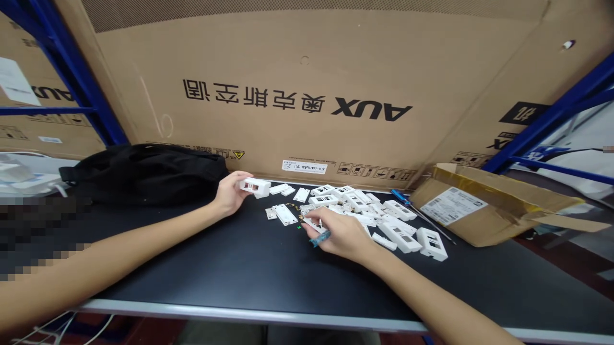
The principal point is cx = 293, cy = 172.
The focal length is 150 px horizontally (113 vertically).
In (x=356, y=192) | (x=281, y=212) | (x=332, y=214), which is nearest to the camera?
(x=332, y=214)

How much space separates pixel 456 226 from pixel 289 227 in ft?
1.387

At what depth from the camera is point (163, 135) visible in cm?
45.4

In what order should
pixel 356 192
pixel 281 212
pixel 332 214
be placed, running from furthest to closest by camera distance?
1. pixel 356 192
2. pixel 281 212
3. pixel 332 214

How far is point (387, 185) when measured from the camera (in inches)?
21.37

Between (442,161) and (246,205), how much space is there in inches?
23.78

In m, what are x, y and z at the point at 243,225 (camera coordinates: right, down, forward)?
(-0.106, 0.151, 0.326)

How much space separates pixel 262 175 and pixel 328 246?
1.168 feet

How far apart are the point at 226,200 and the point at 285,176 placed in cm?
26.3

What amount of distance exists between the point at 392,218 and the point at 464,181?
7.76 inches

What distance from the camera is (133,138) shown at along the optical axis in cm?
46.5

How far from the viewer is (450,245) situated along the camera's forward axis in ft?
1.172

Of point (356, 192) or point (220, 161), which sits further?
point (356, 192)

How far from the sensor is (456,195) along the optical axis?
1.260 feet

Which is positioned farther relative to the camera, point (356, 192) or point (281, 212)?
point (356, 192)

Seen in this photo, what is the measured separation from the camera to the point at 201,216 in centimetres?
27.8

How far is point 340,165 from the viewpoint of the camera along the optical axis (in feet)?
1.601

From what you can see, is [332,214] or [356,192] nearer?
[332,214]

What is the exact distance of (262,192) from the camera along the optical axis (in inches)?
12.57

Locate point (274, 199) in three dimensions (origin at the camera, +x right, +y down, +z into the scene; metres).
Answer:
(-0.053, 0.103, 0.426)

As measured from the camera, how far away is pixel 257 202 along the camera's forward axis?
1.338 feet

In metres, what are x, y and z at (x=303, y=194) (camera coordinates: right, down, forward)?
(0.030, 0.092, 0.464)

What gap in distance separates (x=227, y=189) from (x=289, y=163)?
0.782 feet
